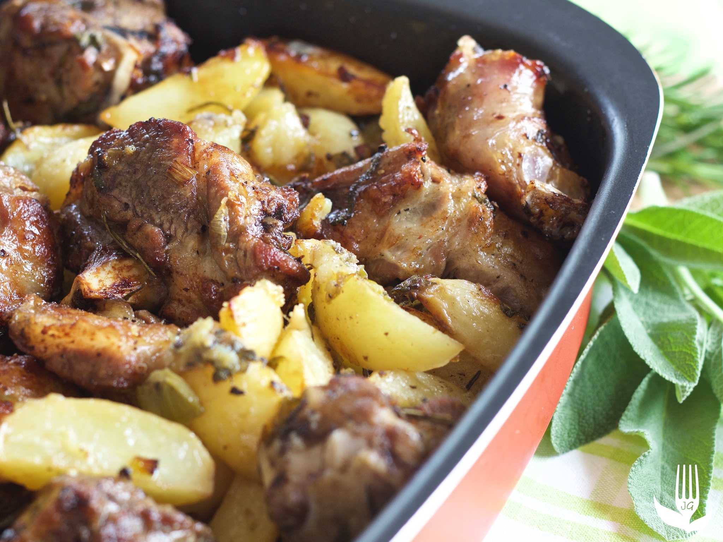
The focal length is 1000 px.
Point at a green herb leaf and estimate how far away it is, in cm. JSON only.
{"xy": [660, 321], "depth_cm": 29.5}
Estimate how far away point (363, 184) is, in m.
0.281
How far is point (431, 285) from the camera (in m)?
0.262
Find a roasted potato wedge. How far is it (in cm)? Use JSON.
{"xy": [367, 315], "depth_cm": 25.3}
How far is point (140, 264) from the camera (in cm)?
27.0
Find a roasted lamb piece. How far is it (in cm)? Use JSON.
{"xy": [431, 226], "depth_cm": 27.2}
